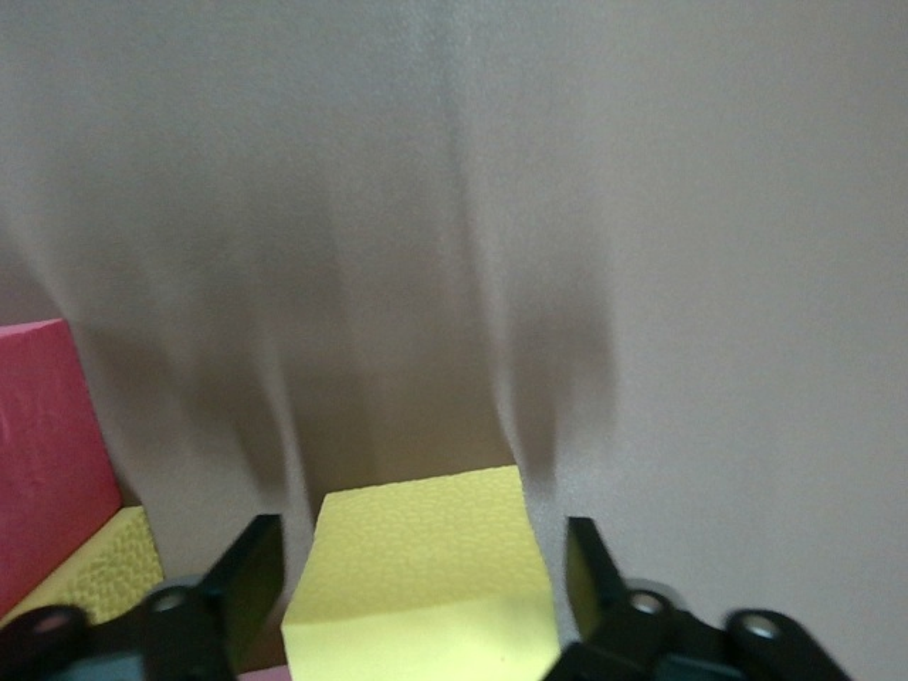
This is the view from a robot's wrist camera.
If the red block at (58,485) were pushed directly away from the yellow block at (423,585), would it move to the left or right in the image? Left
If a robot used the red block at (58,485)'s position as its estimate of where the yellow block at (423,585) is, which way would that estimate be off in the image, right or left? Left
